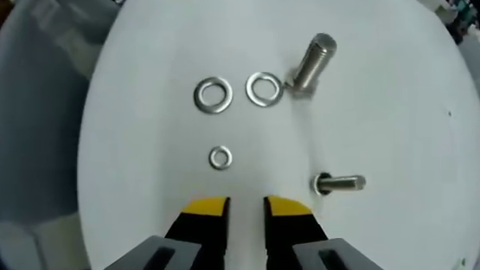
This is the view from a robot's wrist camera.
Any idea how wide the small washer located at (221, 157) is? Give it in millimetres.
Answer: 19 millimeters
Length of the straight line joining the small washer located at (221, 157) and the table located at (173, 9)? Give it in millimetres.
Answer: 209 millimeters
Which has the lower depth value, the table located at (173, 9) or the small washer located at (221, 157)?
Answer: The small washer
